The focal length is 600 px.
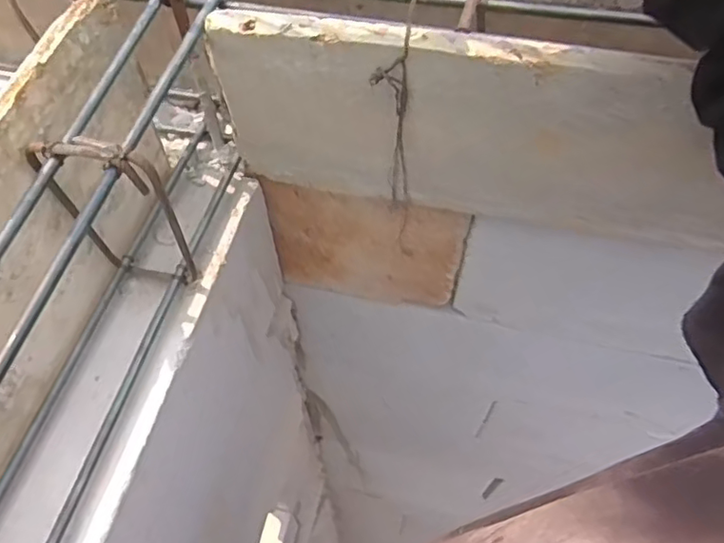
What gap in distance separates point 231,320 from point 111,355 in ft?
0.39

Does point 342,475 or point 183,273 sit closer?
point 183,273

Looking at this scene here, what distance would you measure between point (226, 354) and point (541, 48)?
0.35 metres

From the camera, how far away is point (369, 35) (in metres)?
0.36

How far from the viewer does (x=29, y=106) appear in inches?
12.94

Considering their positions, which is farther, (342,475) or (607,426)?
(342,475)

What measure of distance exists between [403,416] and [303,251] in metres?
0.50

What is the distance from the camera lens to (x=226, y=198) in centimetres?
49.9

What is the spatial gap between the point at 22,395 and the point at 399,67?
323 mm

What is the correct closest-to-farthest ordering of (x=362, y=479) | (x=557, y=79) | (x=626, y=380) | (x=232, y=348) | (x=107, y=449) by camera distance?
1. (x=557, y=79)
2. (x=107, y=449)
3. (x=232, y=348)
4. (x=626, y=380)
5. (x=362, y=479)

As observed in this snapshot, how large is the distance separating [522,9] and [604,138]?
0.10m

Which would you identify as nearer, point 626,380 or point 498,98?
point 498,98

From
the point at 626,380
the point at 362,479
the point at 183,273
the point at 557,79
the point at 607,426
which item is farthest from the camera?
the point at 362,479

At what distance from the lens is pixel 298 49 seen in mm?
376

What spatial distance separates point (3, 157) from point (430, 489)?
123.6 cm

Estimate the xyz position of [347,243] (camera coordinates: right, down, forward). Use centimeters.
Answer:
(-1.4, -2.7, 58.6)

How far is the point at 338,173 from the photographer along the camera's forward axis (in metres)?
0.48

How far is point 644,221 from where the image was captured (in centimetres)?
44.7

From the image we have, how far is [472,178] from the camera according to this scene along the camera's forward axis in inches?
17.71

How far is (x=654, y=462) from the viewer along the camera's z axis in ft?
1.03

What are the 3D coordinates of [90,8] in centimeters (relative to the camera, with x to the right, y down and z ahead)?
(-16.9, -16.5, 36.2)

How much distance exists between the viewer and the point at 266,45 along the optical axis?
1.244 ft

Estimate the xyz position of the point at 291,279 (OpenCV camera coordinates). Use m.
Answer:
(-0.079, 0.008, 0.665)
